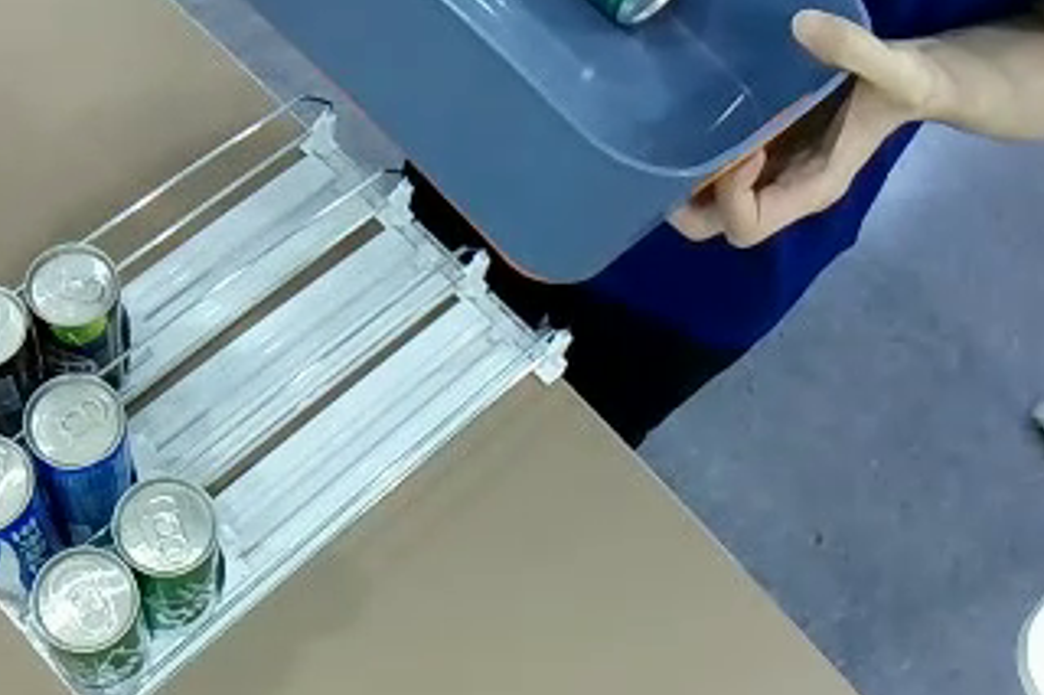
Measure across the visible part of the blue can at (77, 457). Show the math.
Actual size ≈ 4.4 cm
Opposite edges: (41, 470), (125, 442)
Apparent size = √((125 - 41)² + (470 - 442)²) = 89 px
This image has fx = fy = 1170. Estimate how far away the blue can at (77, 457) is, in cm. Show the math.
Depth = focal length × actual size / apparent size = 1170 × 4.4 / 89 = 57.8 cm
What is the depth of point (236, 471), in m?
0.720
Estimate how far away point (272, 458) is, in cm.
72.4
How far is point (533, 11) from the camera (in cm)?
52.5
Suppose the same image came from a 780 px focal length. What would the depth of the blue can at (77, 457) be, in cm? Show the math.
Depth = focal length × actual size / apparent size = 780 × 4.4 / 89 = 38.6 cm
